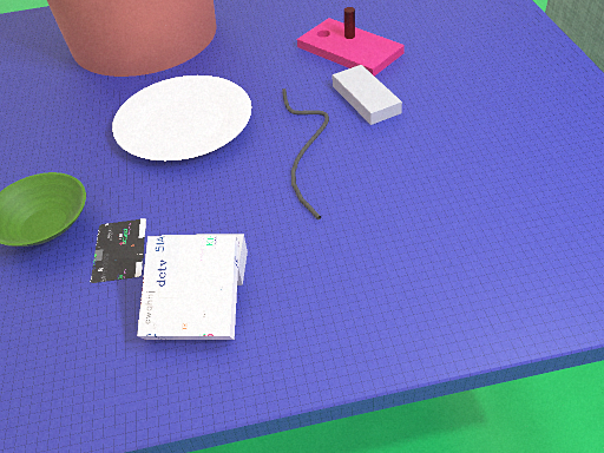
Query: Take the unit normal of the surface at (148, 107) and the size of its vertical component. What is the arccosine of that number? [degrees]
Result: 20
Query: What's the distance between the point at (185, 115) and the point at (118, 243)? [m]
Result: 0.23
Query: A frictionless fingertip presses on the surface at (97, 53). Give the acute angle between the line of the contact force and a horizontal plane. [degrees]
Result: 4
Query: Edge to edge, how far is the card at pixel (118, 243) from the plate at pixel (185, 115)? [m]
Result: 0.09
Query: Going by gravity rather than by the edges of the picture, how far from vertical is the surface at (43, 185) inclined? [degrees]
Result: 43
